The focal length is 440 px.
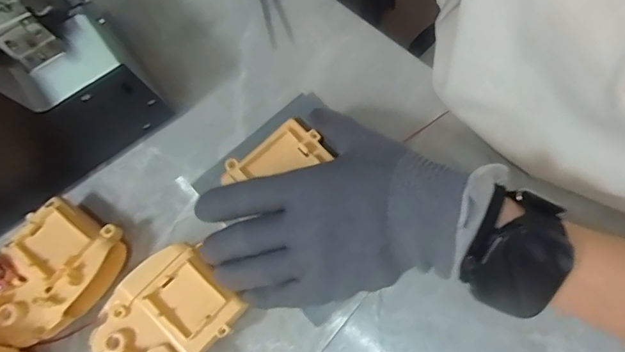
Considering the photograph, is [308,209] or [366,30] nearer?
[308,209]

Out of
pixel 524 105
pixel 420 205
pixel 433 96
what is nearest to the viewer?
pixel 420 205

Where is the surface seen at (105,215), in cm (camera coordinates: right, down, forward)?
(-15.0, 2.9, 35.4)

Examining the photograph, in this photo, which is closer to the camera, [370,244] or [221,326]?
[370,244]

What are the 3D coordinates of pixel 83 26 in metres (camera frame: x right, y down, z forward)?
(-0.142, -0.094, 0.302)

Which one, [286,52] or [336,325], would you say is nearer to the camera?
[336,325]

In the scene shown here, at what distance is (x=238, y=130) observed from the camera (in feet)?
1.16

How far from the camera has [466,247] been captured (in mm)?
215

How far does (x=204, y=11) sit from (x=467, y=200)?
0.29m

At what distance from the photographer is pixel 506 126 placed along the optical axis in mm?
298

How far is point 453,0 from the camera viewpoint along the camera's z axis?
38.0 centimetres

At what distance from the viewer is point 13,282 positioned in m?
0.32

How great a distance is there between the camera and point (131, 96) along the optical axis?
0.32 m

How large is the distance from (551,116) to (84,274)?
31.5 cm

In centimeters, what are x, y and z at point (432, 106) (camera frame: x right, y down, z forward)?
(9.6, -5.5, 34.1)

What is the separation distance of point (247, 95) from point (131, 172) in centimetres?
10.5

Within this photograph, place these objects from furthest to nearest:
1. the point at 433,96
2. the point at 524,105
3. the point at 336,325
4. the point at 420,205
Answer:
1. the point at 433,96
2. the point at 336,325
3. the point at 524,105
4. the point at 420,205

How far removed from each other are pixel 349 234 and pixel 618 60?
0.520 feet

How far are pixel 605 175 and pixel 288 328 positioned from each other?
230 millimetres

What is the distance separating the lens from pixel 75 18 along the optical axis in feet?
1.00

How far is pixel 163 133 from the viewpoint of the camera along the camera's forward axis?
364 mm

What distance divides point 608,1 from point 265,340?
286 mm

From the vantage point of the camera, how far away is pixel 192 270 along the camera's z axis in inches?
11.97
